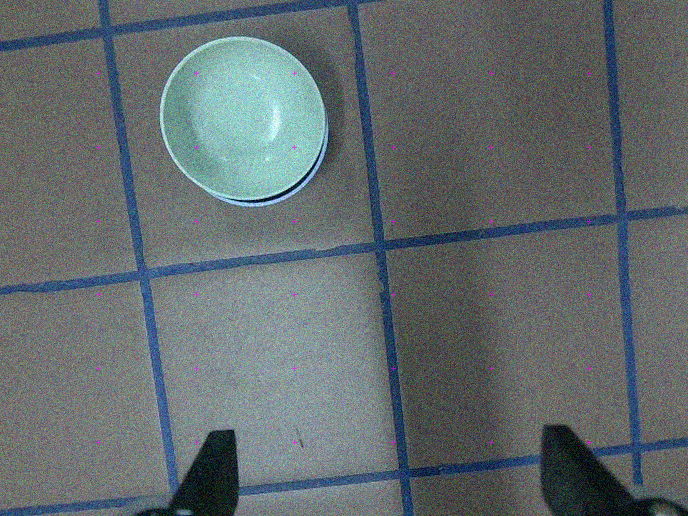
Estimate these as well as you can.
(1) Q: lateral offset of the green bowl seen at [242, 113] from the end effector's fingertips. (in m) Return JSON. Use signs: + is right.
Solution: {"right_m": -0.115}
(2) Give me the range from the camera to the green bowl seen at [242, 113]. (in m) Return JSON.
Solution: {"answer_m": 0.476}
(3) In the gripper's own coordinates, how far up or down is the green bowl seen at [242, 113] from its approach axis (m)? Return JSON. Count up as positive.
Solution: {"up_m": 0.161}
